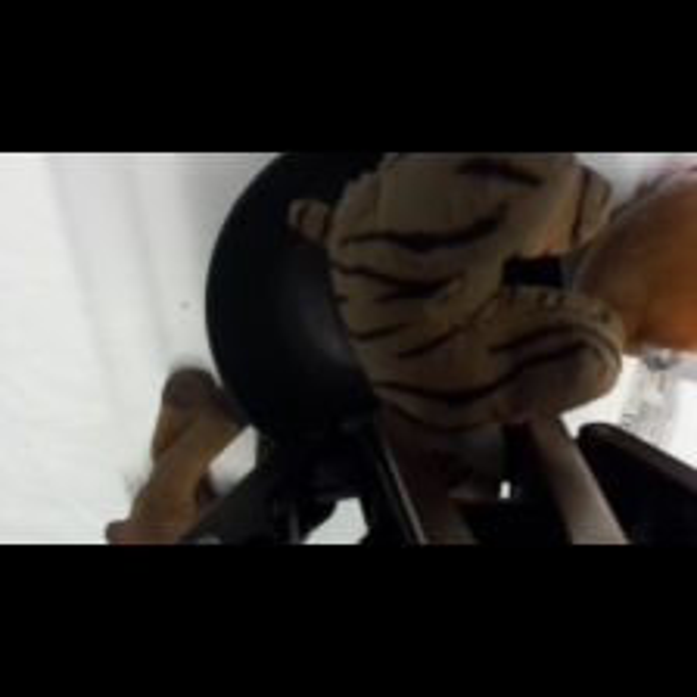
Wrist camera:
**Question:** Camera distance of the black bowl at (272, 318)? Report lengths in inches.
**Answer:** It's roughly 8.4 in from the lens.

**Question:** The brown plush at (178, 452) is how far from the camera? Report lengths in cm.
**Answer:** That's 22.0 cm.

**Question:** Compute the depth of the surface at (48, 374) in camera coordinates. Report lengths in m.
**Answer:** Maybe 0.235 m.

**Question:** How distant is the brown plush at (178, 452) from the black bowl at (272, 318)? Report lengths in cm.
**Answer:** It's about 9.6 cm.

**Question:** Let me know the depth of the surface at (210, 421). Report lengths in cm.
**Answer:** Roughly 22.4 cm from the viewpoint.

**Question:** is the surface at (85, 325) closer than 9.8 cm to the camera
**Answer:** no

